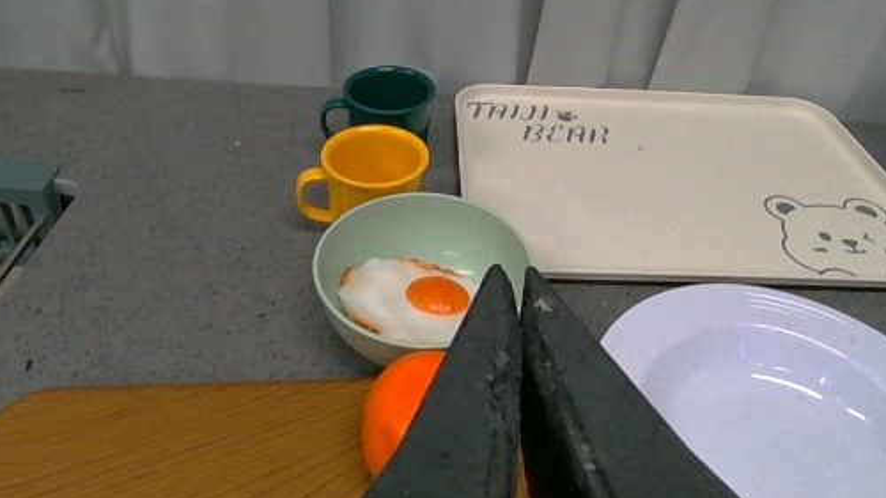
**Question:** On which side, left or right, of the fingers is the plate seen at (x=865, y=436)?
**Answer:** right

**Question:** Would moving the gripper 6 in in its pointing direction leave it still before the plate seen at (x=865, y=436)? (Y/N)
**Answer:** Y

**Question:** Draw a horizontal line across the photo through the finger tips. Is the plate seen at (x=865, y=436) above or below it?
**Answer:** below

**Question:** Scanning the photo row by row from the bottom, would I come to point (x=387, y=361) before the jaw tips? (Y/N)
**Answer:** Y

